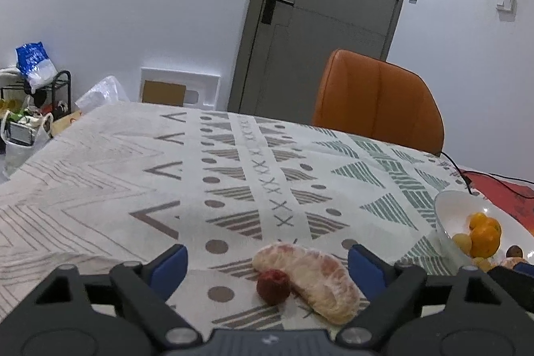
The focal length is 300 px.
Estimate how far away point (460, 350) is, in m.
0.05
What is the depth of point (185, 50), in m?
1.53
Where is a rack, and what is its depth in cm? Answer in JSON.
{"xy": [24, 103], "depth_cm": 129.5}
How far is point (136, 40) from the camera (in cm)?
144.3
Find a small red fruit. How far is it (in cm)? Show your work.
Location: (272, 286)
Opposite edges: (256, 290), (290, 284)
Span in the image = sqrt((290 - 256)**2 + (290 - 284)**2) = 35 px
Actual span ~ 2.4 cm
Depth = focal length * actual span / span in the image = 300 * 2.4 / 35 = 20.6 cm
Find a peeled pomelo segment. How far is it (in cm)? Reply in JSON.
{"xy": [312, 281], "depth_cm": 21.1}
